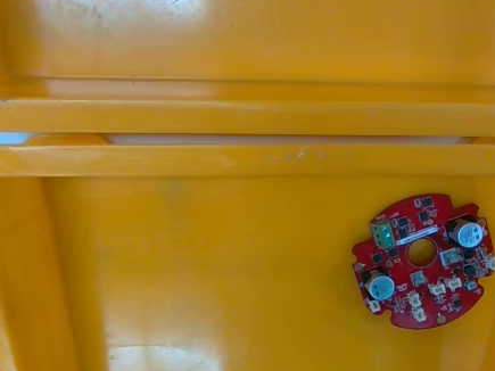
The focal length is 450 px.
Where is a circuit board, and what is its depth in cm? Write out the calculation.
Location: (458, 249)
Edge pixels: (358, 281), (492, 242)
Apparent size = sqrt((492 - 358)^2 + (281 - 242)^2) = 140 px
Actual size: about 9.3 cm
Distance from the camera = focal length * actual size / apparent size = 450 * 9.3 / 140 = 29.9 cm
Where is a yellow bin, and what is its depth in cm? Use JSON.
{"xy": [232, 305], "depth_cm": 30.7}
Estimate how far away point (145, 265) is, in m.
0.292
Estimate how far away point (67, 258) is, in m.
0.286
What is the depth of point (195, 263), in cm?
29.4
